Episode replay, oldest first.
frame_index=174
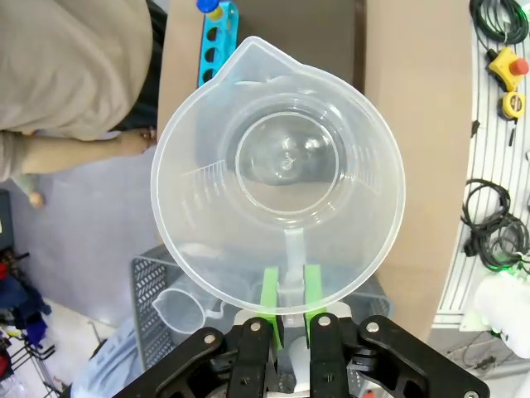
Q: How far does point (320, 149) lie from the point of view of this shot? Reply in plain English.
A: Point (320, 149) lies at roughly 18.3 centimeters from the camera.
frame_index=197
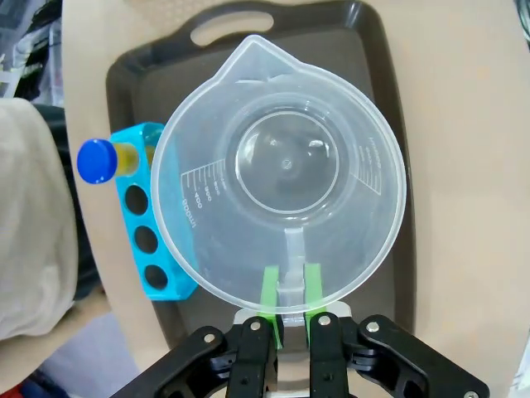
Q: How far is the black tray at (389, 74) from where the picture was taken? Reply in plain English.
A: From where the picture was taken, the black tray at (389, 74) is about 24.2 centimeters away.
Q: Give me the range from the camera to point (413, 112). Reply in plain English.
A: The z-distance from the camera to point (413, 112) is 27.0 centimeters.
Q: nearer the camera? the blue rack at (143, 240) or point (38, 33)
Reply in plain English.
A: Checking the blue rack at (143, 240) against point (38, 33), the one with less depth is the blue rack at (143, 240).
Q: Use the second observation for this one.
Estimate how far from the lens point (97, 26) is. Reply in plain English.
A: The z-distance from the camera to point (97, 26) is 28.8 centimeters.
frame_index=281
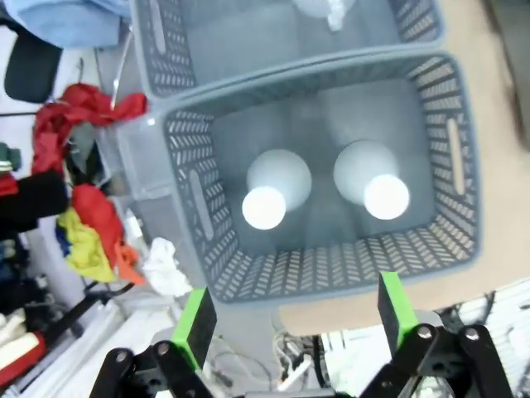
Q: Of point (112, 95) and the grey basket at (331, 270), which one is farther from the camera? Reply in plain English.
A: Out of the grey basket at (331, 270) and point (112, 95), the one further from the camera is point (112, 95).
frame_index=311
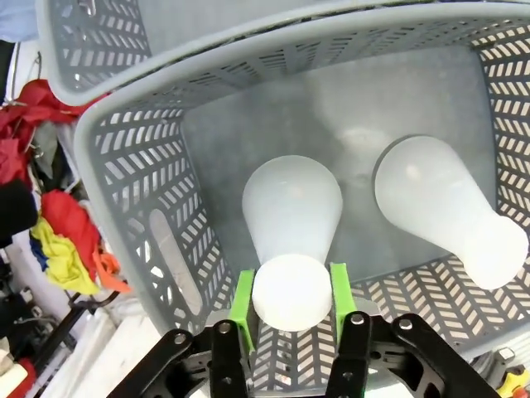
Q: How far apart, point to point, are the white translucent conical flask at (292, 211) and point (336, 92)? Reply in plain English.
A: The distance of the white translucent conical flask at (292, 211) from point (336, 92) is about 11.2 centimeters.
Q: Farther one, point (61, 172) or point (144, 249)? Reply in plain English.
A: Checking point (61, 172) against point (144, 249), the farther from the camera turns out to be point (61, 172).
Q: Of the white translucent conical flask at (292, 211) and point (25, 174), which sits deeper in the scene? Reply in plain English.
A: In this photo, of the white translucent conical flask at (292, 211) and point (25, 174), the more distant one is point (25, 174).
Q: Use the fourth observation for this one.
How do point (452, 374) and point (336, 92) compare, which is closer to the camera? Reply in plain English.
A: Checking point (452, 374) against point (336, 92), the one with less depth is point (452, 374).
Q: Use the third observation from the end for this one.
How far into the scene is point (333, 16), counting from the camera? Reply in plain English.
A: The image puts point (333, 16) at a depth of 24.7 centimeters.
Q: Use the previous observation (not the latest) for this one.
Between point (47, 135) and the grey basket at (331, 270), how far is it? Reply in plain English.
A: The real-world distance between the grey basket at (331, 270) and point (47, 135) is approximately 145.0 centimeters.
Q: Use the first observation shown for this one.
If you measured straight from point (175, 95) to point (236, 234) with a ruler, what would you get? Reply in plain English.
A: Point (236, 234) lies at a distance from point (175, 95) of about 46.2 centimeters.
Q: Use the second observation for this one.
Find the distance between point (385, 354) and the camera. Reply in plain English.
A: Along the camera's viewing axis, point (385, 354) is 8.7 centimeters out.
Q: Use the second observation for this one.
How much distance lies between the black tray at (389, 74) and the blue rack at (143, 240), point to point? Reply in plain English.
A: Going straight from the black tray at (389, 74) to the blue rack at (143, 240) covers 27.7 centimeters.
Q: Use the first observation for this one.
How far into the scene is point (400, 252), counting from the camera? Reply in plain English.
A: The distance between the lens and point (400, 252) is 52.2 centimeters.
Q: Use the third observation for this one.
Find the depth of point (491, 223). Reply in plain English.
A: From where the picture was taken, point (491, 223) is about 36.4 centimeters away.
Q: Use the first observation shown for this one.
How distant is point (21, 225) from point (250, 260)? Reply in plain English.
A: A string stretched from point (250, 260) to point (21, 225) would measure 275.6 centimeters.
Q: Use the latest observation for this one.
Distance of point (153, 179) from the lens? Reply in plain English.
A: In camera coordinates, point (153, 179) has a depth of 19.6 centimeters.
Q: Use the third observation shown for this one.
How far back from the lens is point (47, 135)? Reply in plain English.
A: The camera's distance to point (47, 135) comes out to 114.8 centimeters.
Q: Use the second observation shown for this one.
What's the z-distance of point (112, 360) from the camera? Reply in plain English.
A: Point (112, 360) lies at roughly 158.0 centimeters from the camera.
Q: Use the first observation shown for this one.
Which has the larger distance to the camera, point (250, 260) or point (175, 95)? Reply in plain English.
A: Measured from the camera, the farther of point (250, 260) and point (175, 95) is point (175, 95).
